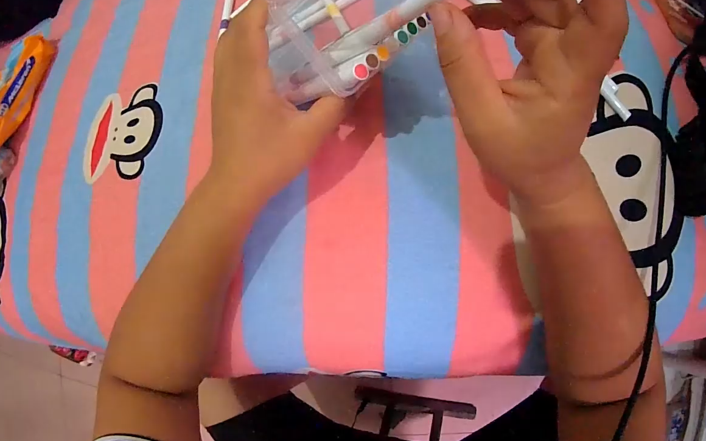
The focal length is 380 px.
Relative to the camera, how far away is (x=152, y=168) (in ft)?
1.035

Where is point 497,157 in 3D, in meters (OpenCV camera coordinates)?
(0.065, -0.028, 0.158)

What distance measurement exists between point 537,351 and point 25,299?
0.550 meters

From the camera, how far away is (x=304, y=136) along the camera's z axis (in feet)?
0.748

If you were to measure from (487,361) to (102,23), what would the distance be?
59.8 cm

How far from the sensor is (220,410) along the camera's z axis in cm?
46.2

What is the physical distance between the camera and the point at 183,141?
32.0 cm

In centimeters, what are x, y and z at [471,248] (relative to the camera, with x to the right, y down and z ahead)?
(8.7, 2.0, 26.4)

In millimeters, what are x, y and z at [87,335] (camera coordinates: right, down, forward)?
(-273, 122, 307)

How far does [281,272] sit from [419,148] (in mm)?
142

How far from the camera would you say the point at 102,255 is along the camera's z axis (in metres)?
0.305

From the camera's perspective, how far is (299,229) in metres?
0.286

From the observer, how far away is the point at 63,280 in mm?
310

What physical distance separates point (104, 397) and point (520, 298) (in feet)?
1.124

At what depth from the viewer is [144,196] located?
310 mm

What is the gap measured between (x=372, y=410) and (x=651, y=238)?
0.728 meters

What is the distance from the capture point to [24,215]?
32.9cm
